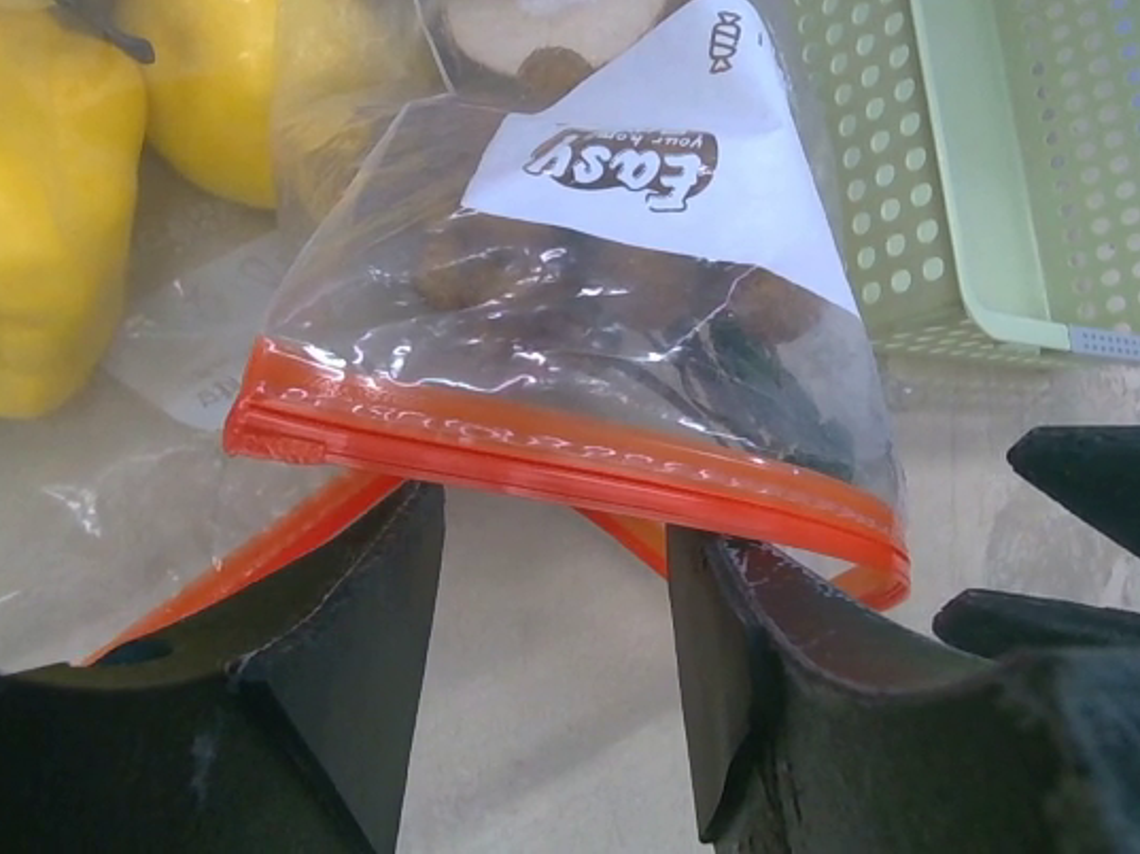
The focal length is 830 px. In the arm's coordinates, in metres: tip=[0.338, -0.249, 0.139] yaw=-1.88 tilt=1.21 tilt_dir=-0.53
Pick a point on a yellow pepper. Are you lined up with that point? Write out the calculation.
Yellow pepper: at (24, 105)
Where the gripper would land if lowered vertically: (553, 490)
Gap right in the picture ≈ -0.097 m
Gap up in the picture ≈ 0.076 m
Picture right, in the arm's axes = (cos(yaw), sin(yaw)) = (cos(-1.88), sin(-1.88)) = (-0.304, -0.953)
Picture up, in the arm's axes = (-sin(yaw), cos(yaw)) = (0.953, -0.304)
Move = gap right × picture right + gap up × picture up = -0.097 × (-0.304, -0.953) + 0.076 × (0.953, -0.304) = (0.102, 0.069) m
Target = tip + move = (0.338, -0.249) + (0.102, 0.069) = (0.440, -0.180) m
Length of the move = √(0.102² + 0.069²) = 0.123 m
Lined up (within 0.02 m)? 0.123 ≥ 0.02, so no
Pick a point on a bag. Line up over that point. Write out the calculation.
Bag: at (603, 364)
Where the gripper would land if lowered vertically: (553, 490)
Gap right in the picture ≈ -0.017 m (as if seen from straight overhead; perspective puts the point's pixel right of the landing spot)
Gap up in the picture ≈ 0.009 m
Picture right, in the arm's axes = (cos(yaw), sin(yaw)) = (cos(-1.88), sin(-1.88)) = (-0.304, -0.953)
Picture up, in the arm's axes = (-sin(yaw), cos(yaw)) = (0.953, -0.304)
Move = gap right × picture right + gap up × picture up = -0.017 × (-0.304, -0.953) + 0.009 × (0.953, -0.304) = (0.014, 0.013) m
Target = tip + move = (0.338, -0.249) + (0.014, 0.013) = (0.352, -0.236) m
Length of the move = √(0.014² + 0.013²) = 0.019 m
Lined up to begin with (within 0.02 m)? 0.019 < 0.02, so yes
